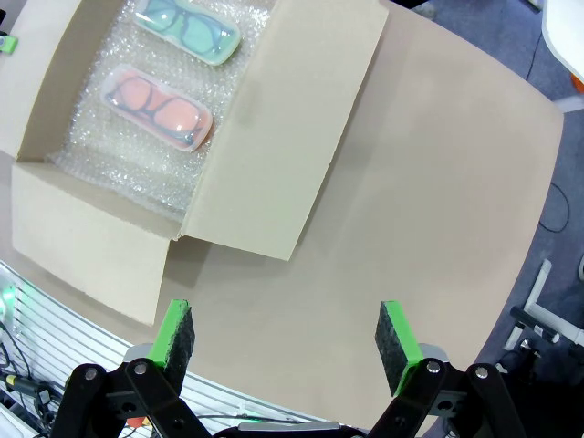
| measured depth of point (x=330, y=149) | 356mm |
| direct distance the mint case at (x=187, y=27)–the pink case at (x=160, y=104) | 106mm |
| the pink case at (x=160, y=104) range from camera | 386mm |
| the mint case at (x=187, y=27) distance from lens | 350mm |
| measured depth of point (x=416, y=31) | 375mm |
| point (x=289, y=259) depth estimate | 415mm |
